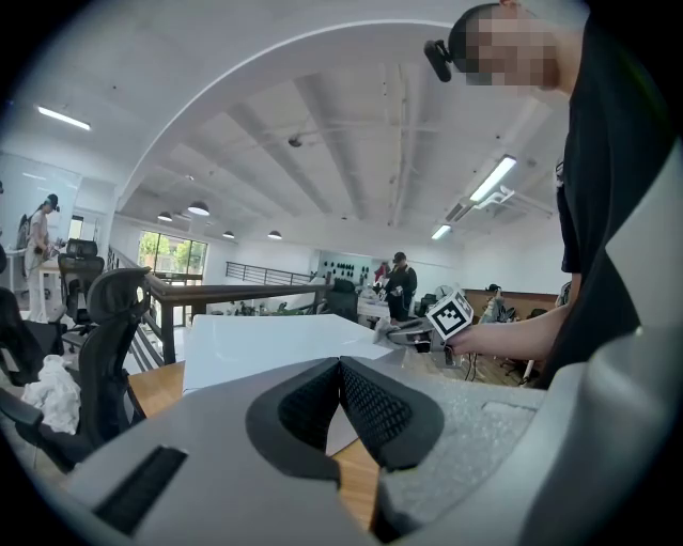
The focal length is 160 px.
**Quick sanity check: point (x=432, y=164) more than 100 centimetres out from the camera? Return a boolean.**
True

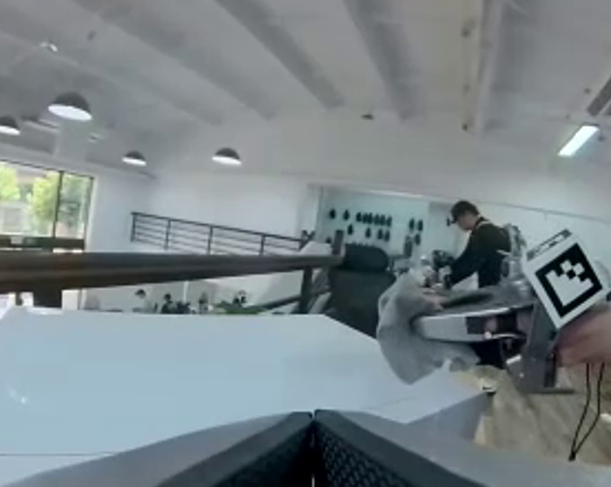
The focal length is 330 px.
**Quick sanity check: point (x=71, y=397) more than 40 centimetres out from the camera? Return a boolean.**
False

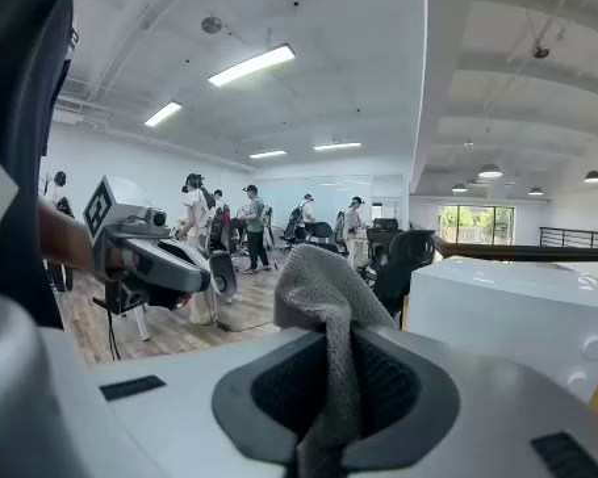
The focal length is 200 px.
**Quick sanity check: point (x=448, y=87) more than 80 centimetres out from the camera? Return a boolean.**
True

